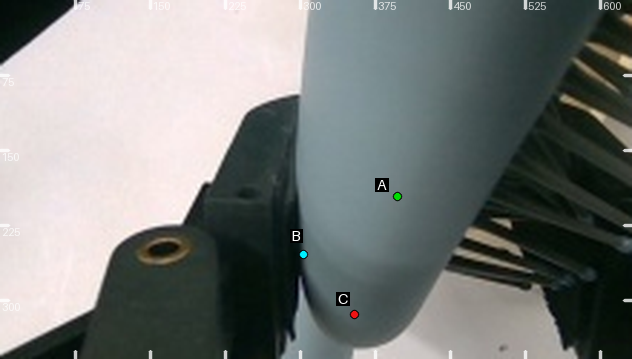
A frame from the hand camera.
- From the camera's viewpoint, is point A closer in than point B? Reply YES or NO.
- YES
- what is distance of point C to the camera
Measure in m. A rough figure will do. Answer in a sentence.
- From the lens, point C is about 0.09 m away.
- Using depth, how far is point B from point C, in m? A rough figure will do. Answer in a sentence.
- The real-world distance between point B and point C is approximately 0.01 m.
